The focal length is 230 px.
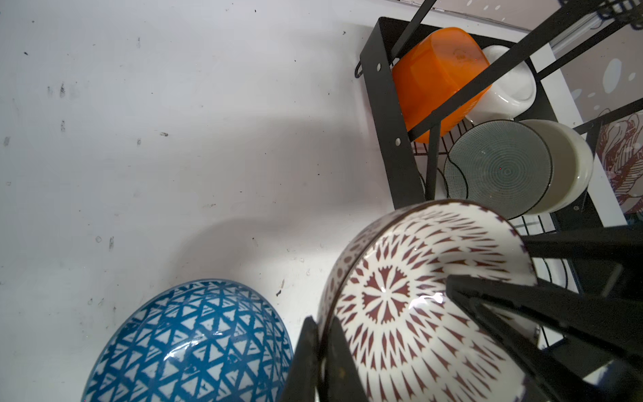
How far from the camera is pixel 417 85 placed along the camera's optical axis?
26.0 centimetres

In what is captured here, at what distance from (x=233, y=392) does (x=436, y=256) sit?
0.177m

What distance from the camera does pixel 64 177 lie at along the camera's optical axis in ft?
0.679

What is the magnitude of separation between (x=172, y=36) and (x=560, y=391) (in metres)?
0.417

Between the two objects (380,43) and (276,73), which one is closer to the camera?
(380,43)

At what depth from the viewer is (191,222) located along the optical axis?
9.01 inches

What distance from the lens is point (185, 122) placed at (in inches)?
9.84

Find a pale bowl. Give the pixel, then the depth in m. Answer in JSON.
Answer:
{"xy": [567, 173], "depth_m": 0.251}

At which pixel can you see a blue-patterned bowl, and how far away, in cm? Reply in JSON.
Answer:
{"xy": [193, 347], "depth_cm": 18.1}

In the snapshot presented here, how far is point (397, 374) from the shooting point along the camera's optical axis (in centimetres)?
13.3

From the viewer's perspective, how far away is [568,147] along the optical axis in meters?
0.250

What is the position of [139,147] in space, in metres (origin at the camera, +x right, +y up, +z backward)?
(-0.185, 0.051, -0.231)

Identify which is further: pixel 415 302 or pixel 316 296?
pixel 316 296

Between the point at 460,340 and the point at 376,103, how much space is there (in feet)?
0.814

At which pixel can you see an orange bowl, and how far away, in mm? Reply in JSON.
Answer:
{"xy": [433, 78], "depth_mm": 248}

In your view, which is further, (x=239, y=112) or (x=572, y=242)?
(x=239, y=112)

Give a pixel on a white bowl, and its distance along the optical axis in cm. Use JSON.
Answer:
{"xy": [507, 87], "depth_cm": 31.0}

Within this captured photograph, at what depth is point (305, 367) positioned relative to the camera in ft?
0.226

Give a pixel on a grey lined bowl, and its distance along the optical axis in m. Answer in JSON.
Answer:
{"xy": [499, 165], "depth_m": 0.284}

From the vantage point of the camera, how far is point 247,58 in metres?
0.292

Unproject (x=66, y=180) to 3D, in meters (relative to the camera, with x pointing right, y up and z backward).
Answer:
(-0.232, 0.018, -0.207)

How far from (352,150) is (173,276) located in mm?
238
